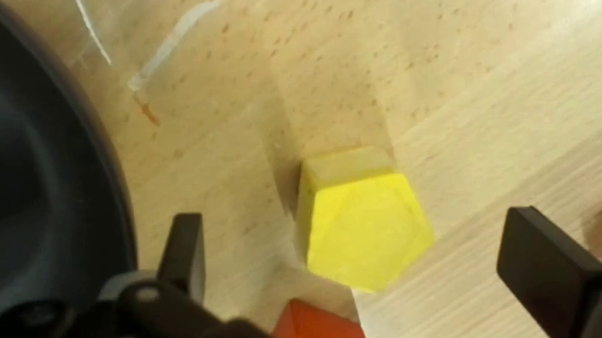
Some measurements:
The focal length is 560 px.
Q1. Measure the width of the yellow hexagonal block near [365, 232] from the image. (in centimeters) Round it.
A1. around 4 cm

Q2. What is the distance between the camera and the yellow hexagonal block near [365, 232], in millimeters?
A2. around 189 mm

